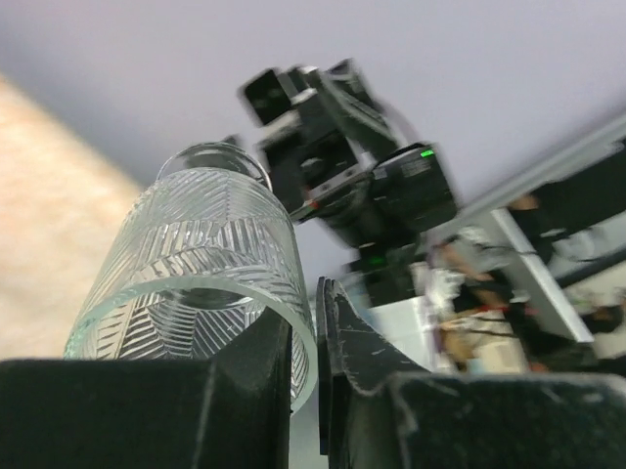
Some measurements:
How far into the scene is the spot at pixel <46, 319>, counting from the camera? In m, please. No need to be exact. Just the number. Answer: 0.47
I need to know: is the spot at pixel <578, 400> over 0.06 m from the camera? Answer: No.
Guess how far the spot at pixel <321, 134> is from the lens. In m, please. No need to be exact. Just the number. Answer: 0.32
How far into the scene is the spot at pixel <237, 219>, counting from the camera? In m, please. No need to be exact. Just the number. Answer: 0.13
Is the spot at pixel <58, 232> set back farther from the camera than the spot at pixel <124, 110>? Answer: No.
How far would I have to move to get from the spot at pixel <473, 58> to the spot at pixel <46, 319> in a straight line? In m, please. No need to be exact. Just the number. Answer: 0.66
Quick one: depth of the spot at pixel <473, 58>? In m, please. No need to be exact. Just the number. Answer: 0.61
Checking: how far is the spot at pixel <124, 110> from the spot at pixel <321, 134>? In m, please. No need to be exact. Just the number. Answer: 0.51
